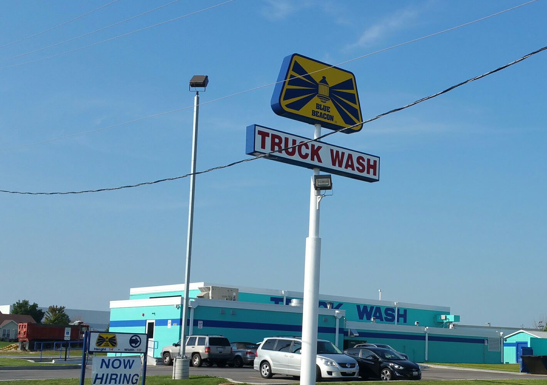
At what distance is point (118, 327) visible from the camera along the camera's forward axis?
47.4m

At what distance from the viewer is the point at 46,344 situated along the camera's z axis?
5617 cm

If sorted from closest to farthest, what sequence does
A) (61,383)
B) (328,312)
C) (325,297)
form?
(61,383) → (328,312) → (325,297)

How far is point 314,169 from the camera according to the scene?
63.5ft

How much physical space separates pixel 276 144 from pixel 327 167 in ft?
6.21

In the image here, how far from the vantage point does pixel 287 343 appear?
24811 millimetres

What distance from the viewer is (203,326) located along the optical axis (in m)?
40.7

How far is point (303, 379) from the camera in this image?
58.6 ft

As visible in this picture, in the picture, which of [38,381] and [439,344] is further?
[439,344]

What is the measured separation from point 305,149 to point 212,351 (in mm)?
16920

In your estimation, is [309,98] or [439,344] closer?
[309,98]

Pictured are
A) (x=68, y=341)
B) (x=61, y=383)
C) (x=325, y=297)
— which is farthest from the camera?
(x=325, y=297)

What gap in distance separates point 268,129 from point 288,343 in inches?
384

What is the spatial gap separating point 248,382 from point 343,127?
891cm

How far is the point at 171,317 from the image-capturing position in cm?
4132

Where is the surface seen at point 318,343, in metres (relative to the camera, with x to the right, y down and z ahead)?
(1.69, 5.68, 24.84)

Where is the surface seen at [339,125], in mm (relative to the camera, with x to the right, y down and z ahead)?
(1965, -2017, 19889)

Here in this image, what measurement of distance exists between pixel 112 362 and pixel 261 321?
27598 millimetres

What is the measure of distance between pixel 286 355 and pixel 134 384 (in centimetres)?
815

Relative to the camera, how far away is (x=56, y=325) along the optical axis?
58.0 metres

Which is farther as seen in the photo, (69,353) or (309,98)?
(69,353)

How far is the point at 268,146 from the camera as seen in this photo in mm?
18439

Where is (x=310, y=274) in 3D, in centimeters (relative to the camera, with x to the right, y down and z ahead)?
(101, 227, 1816)
